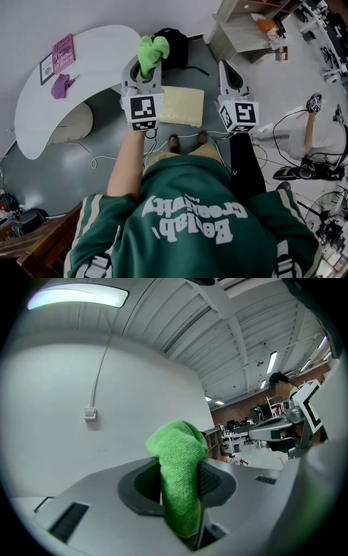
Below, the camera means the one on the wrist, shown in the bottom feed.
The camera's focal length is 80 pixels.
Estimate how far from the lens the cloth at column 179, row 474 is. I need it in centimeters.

It's about 7.7 centimeters away.

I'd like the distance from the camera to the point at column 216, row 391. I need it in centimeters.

Approximately 345.1 centimeters.

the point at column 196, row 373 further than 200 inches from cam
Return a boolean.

false

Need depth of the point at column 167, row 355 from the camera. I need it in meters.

Around 1.322 meters.

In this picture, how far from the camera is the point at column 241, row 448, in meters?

Approximately 2.909 meters.

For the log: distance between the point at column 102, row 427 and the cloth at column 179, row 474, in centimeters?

Roughly 65.2 centimeters in a straight line.

